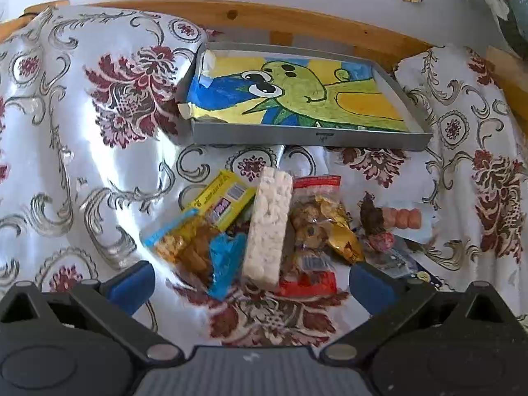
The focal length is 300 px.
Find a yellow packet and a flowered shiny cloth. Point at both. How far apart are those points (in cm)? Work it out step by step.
Yellow packet: at (223, 200), depth ≈ 32.9 cm
Flowered shiny cloth: at (61, 148), depth ≈ 27.5 cm
Offset across the image ≈ 18.0 cm
Depth offset = 32.9 - 27.5 = 5.4 cm
Straight-line distance = √(offset across the image² + depth offset²) = √(18.0² + 5.4²) = 18.8 cm
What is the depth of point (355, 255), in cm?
30.3
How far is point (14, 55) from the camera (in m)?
0.309
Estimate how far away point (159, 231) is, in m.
0.283
